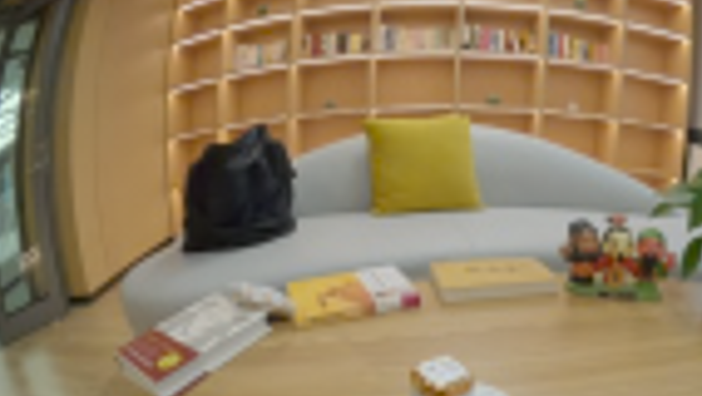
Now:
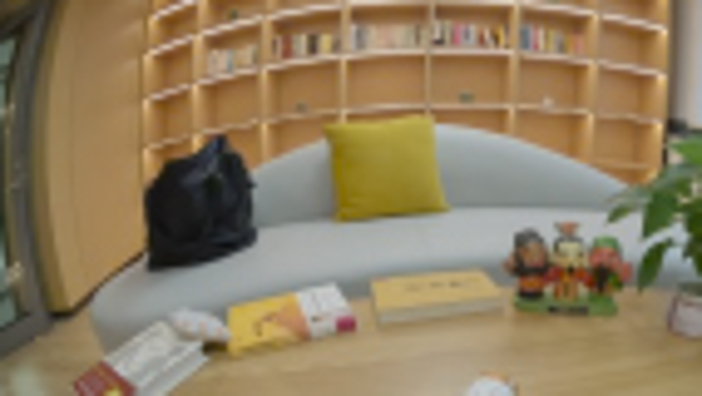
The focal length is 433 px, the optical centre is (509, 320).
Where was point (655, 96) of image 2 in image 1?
[676, 105]
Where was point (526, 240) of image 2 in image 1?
[580, 229]
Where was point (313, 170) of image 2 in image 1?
[352, 164]
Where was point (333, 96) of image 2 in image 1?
[362, 95]
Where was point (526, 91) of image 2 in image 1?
[552, 96]
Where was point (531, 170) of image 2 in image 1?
[563, 172]
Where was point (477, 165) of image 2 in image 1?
[511, 165]
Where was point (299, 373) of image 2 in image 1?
[369, 343]
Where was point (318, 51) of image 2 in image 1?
[348, 51]
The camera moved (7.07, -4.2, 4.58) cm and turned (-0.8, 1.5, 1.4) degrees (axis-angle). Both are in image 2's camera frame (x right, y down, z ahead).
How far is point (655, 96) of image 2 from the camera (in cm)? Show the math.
Same point in image 1: (676, 105)
Lens distortion: too large to triangulate
Depth ≈ 283.8 cm
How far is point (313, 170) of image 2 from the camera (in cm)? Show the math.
Same point in image 1: (352, 164)
Lens distortion: too large to triangulate
Depth ≈ 139.1 cm
